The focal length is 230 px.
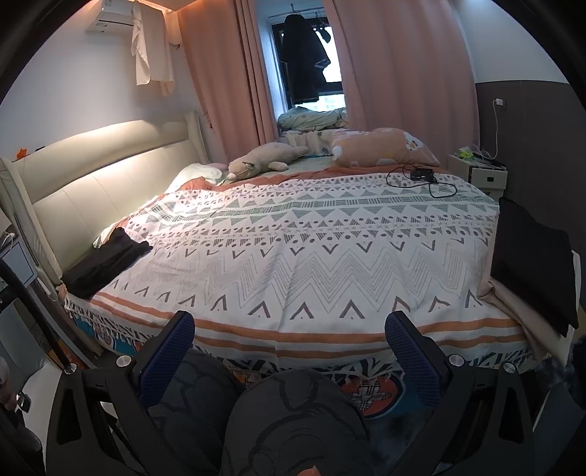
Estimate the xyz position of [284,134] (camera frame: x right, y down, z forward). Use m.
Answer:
(-0.073, -0.909, 1.918)

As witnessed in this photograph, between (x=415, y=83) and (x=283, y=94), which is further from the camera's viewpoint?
(x=283, y=94)

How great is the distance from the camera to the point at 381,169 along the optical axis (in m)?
1.177

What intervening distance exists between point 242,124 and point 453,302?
6.385 ft

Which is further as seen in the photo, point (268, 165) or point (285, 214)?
point (268, 165)

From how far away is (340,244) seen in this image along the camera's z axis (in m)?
0.611

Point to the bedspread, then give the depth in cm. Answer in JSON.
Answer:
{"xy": [322, 249], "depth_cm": 59.9}

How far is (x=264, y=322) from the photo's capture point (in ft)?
1.341

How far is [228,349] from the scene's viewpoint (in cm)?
40.7

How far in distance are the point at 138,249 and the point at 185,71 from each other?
1941 millimetres

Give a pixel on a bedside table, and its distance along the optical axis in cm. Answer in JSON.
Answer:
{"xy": [480, 174], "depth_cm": 122.7}

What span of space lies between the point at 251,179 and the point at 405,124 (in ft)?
4.186

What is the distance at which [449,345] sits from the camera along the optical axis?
30.1 centimetres

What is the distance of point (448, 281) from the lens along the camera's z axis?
0.401 meters

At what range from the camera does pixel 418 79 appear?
1.337m

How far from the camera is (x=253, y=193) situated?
115.3 centimetres

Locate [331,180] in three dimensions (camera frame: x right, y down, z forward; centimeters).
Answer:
(18.7, -28.7, 113.2)

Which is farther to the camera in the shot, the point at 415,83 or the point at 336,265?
the point at 415,83

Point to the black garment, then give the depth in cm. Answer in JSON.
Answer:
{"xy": [106, 262], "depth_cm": 62.4}

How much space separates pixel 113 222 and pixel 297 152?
139.7cm
